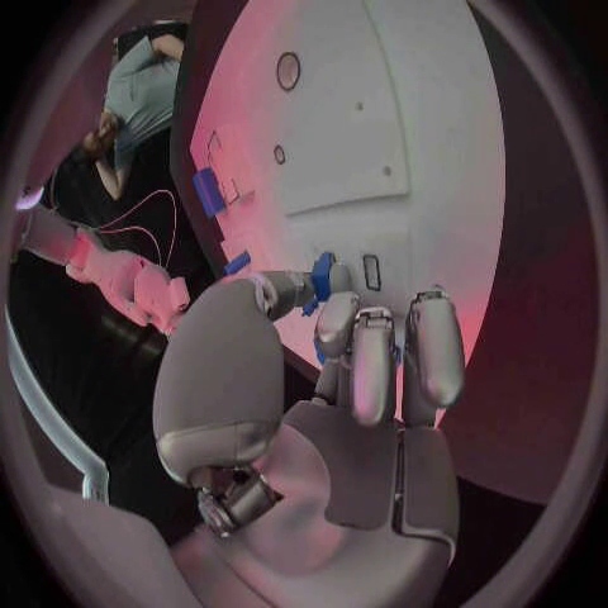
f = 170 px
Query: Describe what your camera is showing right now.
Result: A grey robotic hand reaches over a white surface with dark outlines and blue items on it, while another robotic hand and a person in a light T-shirt are visible to the left under pinkish light.
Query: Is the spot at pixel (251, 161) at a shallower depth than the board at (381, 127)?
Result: No
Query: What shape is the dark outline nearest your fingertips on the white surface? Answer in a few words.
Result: A narrow rectangle.
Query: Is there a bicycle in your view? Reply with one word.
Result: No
